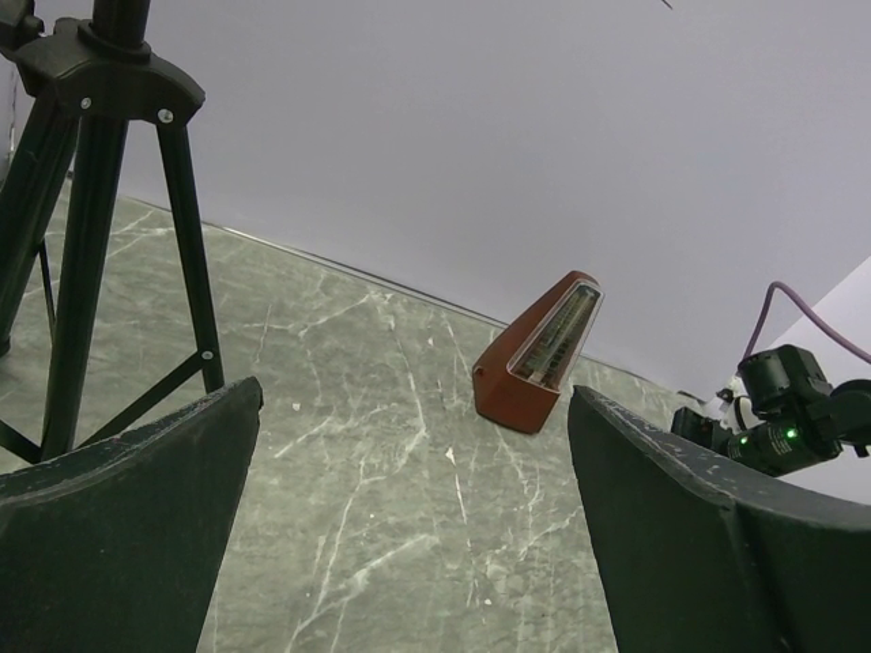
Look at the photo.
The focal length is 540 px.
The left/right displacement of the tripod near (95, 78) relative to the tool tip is 12.9 centimeters to the left.
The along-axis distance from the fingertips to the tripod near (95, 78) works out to 12.5 centimeters.
